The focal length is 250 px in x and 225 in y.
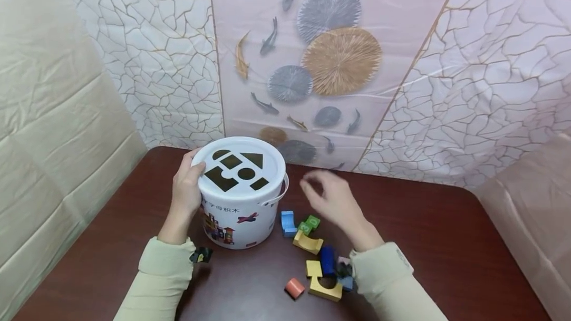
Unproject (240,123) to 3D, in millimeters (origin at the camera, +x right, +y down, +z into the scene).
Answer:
(-123, -112, 685)

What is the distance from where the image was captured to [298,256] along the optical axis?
1.933 ft

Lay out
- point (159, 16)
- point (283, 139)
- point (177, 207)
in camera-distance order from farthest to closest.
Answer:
point (283, 139) > point (159, 16) > point (177, 207)

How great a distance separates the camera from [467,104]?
1.873 ft

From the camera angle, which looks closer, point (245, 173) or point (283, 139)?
point (245, 173)

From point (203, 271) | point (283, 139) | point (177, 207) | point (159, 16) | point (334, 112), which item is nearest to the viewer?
point (177, 207)

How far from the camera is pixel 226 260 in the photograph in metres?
0.563

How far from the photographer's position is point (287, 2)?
430mm

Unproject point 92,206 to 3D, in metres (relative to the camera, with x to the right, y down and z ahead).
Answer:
(-0.484, 0.130, 0.607)

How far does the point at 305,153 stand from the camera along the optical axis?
750 millimetres

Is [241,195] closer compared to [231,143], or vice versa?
[241,195]

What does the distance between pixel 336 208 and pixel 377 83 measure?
1.003 ft

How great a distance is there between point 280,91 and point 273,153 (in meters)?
0.173

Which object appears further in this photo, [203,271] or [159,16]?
[203,271]

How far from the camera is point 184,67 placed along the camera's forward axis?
560mm

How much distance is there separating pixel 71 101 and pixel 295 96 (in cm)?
46.9

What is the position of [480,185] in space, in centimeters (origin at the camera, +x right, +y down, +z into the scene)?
(54.4, 7.6, 76.7)

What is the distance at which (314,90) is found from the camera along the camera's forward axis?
0.567 metres

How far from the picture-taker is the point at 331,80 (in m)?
0.543

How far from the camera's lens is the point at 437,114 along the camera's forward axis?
60.2 cm

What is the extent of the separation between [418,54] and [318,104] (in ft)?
0.705

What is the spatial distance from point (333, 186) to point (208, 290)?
0.341m

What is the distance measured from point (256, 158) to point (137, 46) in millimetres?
379
